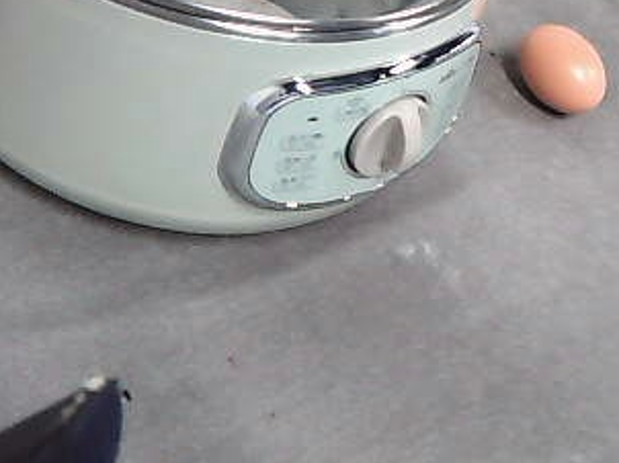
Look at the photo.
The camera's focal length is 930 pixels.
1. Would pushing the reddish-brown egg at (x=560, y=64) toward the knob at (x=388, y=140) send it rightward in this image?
no
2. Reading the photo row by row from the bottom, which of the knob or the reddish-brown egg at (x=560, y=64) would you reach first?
the knob
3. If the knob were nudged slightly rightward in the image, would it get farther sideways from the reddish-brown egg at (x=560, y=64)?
no
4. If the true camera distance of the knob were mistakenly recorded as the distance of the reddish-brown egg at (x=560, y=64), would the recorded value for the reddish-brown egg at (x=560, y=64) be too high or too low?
too low
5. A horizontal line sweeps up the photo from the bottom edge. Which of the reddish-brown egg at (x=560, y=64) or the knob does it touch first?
the knob
